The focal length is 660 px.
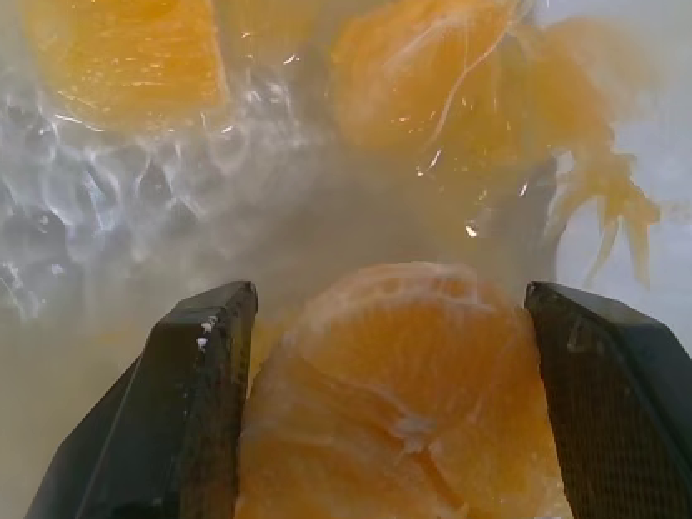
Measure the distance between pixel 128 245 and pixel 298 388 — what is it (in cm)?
4.2

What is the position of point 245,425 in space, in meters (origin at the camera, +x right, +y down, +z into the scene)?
(-0.014, 0.023, 0.092)

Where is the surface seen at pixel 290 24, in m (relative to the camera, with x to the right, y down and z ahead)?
(-0.010, -0.040, 0.112)

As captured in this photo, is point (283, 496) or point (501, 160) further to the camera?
point (501, 160)

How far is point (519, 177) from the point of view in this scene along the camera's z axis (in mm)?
115

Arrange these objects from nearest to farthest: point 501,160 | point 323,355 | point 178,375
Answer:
point 178,375 → point 323,355 → point 501,160

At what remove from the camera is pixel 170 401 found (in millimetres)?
68

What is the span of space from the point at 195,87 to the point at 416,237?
4.4 centimetres

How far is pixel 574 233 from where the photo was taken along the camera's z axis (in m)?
0.116

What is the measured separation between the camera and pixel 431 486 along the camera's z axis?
0.089 m

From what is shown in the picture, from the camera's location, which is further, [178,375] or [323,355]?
[323,355]

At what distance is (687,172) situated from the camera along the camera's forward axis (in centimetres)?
11.9

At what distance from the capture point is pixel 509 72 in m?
0.115

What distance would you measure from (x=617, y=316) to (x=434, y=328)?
0.023 meters

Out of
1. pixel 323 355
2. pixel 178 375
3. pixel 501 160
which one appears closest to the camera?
pixel 178 375

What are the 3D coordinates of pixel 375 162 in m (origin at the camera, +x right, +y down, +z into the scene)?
(0.005, -0.016, 0.111)

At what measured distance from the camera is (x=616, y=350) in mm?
74

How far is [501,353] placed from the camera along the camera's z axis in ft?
0.307

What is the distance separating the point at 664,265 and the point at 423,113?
0.170ft

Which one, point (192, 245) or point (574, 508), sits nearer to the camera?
point (574, 508)

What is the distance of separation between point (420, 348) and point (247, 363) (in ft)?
0.091

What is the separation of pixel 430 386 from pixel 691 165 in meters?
0.068

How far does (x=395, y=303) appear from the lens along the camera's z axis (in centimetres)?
9.1
